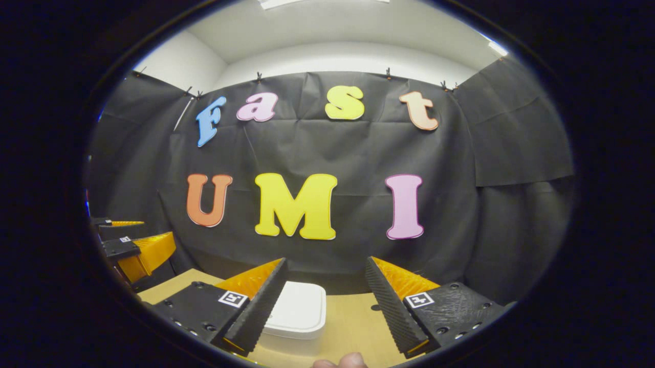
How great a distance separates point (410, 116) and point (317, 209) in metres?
0.677

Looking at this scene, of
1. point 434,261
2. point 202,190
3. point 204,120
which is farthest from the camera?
point 204,120

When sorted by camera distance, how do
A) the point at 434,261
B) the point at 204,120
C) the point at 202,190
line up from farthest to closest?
the point at 204,120 → the point at 202,190 → the point at 434,261

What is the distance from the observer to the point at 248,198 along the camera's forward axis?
0.647 m

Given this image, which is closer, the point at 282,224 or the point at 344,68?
the point at 282,224

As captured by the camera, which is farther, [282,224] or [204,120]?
[204,120]

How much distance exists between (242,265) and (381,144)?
2.897 ft

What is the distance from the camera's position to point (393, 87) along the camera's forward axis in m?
0.709

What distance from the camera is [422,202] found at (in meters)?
0.605

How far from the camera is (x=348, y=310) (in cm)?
50.1

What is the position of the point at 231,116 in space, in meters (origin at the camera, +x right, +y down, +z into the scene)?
(-0.560, -0.476, 0.711)

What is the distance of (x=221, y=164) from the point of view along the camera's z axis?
2.199 feet

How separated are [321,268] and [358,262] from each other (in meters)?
0.156

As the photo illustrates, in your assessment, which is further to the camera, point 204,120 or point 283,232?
point 204,120

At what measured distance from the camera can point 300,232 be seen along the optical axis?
0.626 metres

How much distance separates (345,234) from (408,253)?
305mm

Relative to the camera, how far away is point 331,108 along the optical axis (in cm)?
70.9

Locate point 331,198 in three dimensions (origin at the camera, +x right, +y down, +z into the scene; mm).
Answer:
(10, 36, 645)

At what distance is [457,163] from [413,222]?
1.341 ft

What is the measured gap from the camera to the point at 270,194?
648 millimetres

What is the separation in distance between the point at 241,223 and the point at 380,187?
62.3 centimetres

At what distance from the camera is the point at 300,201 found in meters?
0.642

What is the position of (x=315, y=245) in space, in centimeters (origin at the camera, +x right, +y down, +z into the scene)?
(-5.4, 25.1, 61.8)
